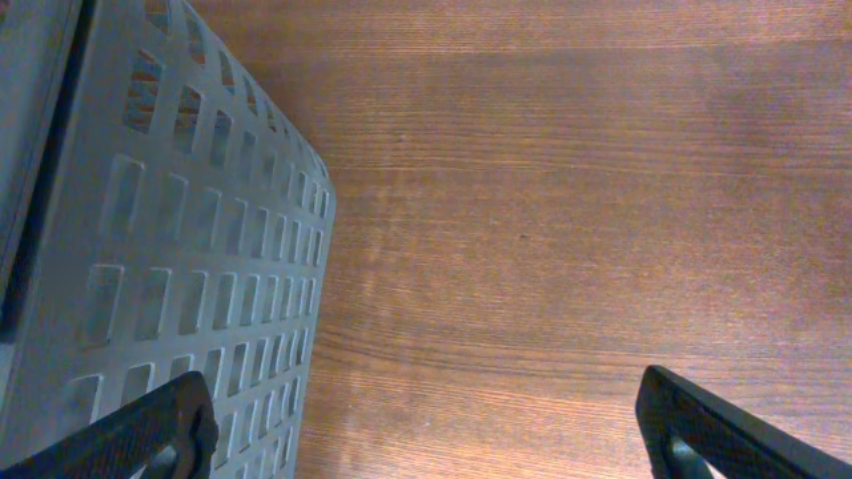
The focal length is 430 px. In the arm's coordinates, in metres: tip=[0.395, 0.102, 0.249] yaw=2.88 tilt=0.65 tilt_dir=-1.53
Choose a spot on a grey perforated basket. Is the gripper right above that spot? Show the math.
Grey perforated basket: pixel (167, 281)
Spot straight below the gripper: (495, 334)
Gap right in the picture ~ -0.115 m
Gap up in the picture ~ 0.027 m
Picture right, in the arm's axes = (cos(yaw), sin(yaw)) = (cos(2.88), sin(2.88)) = (-0.966, 0.259)
Picture up, in the arm's axes = (-sin(yaw), cos(yaw)) = (-0.259, -0.966)
Move = gap right * picture right + gap up * picture up = -0.115 * (-0.966, 0.259) + 0.027 * (-0.259, -0.966) = (0.104, -0.056) m
Target = tip + move = (0.395, 0.102) + (0.104, -0.056) = (0.499, 0.046) m
Distance to move = sqrt(0.104**2 + (-0.056)**2) = 0.118 m
Lined up (within 0.02 m)? 0.118 >= 0.02, so no
